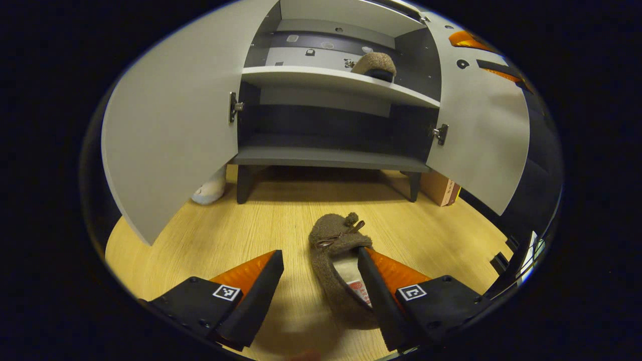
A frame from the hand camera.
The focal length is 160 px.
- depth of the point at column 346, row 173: 59.3 centimetres
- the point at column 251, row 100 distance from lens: 38.5 centimetres
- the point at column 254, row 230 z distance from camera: 29.4 centimetres
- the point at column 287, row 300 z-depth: 17.0 centimetres
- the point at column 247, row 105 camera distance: 36.2 centimetres
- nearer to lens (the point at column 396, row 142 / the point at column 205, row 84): the point at column 205, row 84
